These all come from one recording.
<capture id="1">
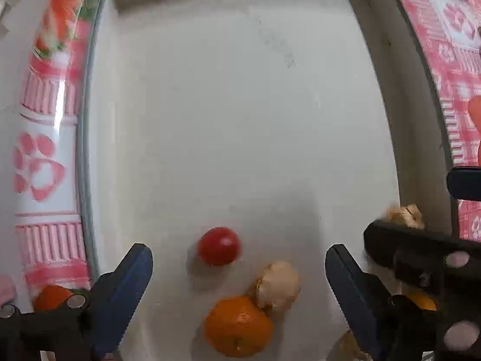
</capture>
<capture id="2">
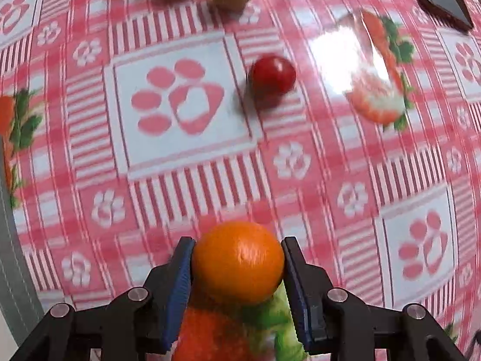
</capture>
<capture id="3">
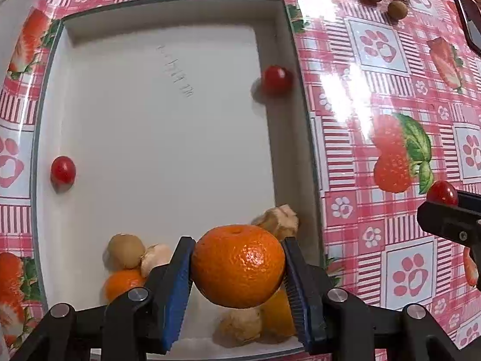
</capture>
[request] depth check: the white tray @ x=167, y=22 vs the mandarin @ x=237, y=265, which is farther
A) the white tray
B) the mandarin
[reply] A
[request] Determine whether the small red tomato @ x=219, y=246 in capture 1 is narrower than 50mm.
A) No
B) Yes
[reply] B
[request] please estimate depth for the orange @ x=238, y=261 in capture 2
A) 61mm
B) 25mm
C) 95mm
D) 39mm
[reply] C
